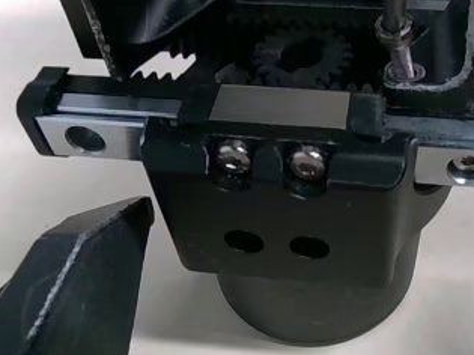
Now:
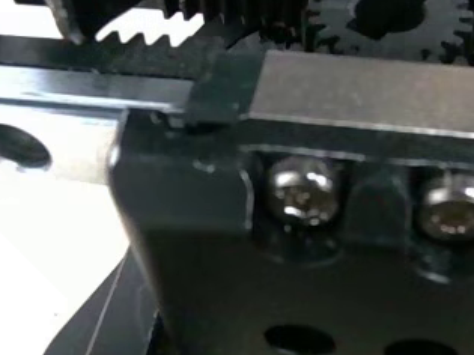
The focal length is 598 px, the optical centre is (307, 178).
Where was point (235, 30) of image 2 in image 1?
[215, 65]
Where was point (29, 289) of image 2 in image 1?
hidden
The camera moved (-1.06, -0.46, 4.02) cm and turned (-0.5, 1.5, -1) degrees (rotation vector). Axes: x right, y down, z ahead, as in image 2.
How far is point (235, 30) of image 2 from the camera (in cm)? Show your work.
Same point in image 1: (215, 65)
Lens distortion: small
Corrected for the turn = (215, 65) rotated by (0.5, -1.5, 1) degrees = (201, 57)
Parallax in x = 201 − 235 = -34 px
Pixels from centre = 201 − 307 = -106 px
Depth = (focal length × move right − pixels from centre × move ahead) ÷ parallax = (598 × (-1.06) − (-106) × 4.02) ÷ (-34) = (-633.88 − (-426.12)) ÷ (-34) = -207.76 ÷ (-34) = 6.1 cm
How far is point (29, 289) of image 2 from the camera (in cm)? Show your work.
Same point in image 1: hidden, so can't triangulate
Estimated depth ≈ 10.1 cm
